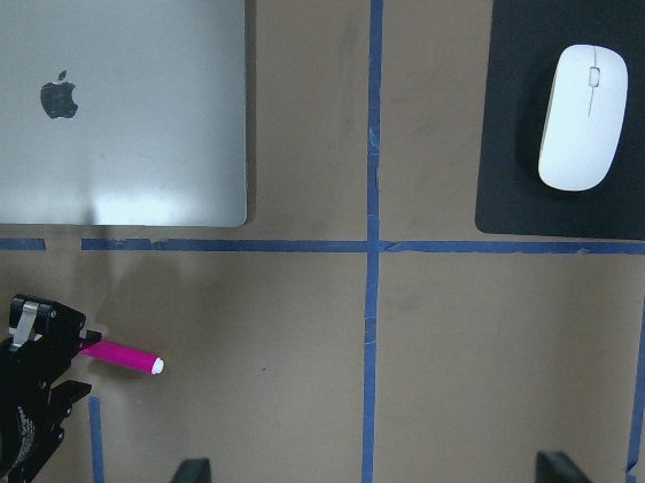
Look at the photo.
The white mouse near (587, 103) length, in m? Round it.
About 0.11 meters, I think.

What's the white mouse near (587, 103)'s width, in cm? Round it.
Maybe 6 centimeters.

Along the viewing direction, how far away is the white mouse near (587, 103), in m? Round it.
That's 0.41 meters.

